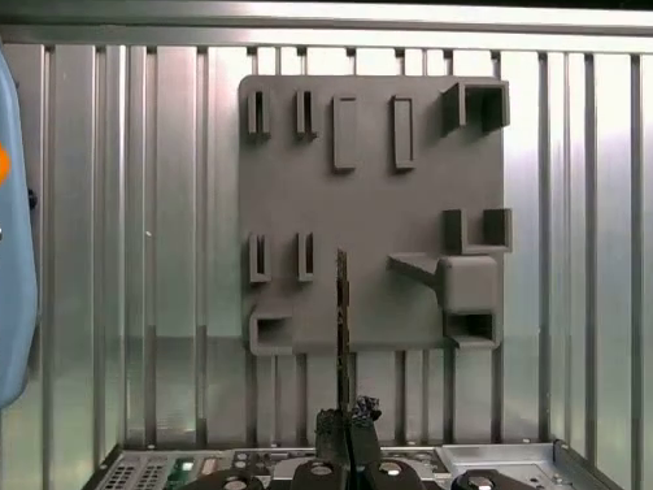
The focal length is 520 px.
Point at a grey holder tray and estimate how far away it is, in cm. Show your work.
Location: (381, 168)
Edge pixels: (374, 77), (376, 349)
Apparent size = sqrt((376 - 374)^2 + (349 - 77)^2) = 272 px
Physical size: about 21.4 cm
Distance = focal length * physical size / apparent size = 520 * 21.4 / 272 = 40.9 cm
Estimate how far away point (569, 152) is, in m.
0.422
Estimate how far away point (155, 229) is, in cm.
40.4
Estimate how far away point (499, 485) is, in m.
0.106
